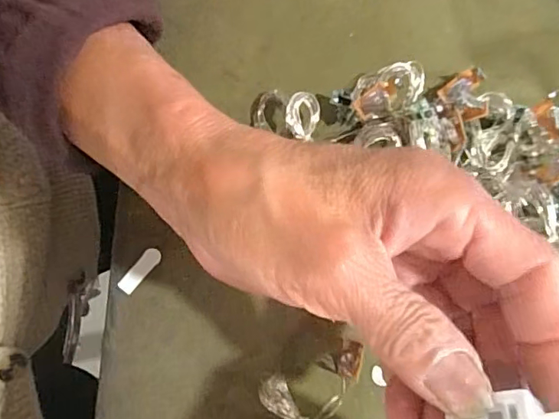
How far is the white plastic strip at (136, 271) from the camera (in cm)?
23.5
